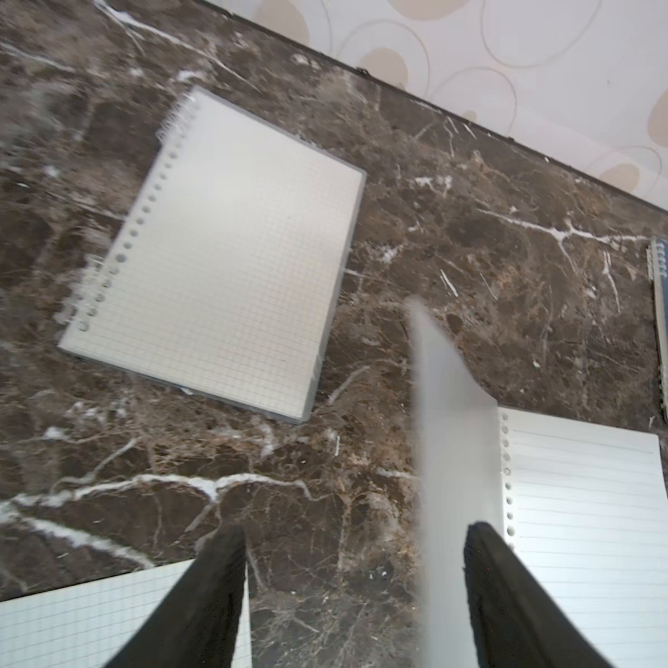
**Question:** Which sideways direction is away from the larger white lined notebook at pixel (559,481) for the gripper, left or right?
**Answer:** Left.

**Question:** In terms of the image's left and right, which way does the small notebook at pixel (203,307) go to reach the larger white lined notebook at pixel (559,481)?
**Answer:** Right.

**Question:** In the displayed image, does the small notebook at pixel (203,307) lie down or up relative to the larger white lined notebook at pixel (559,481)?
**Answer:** Up.

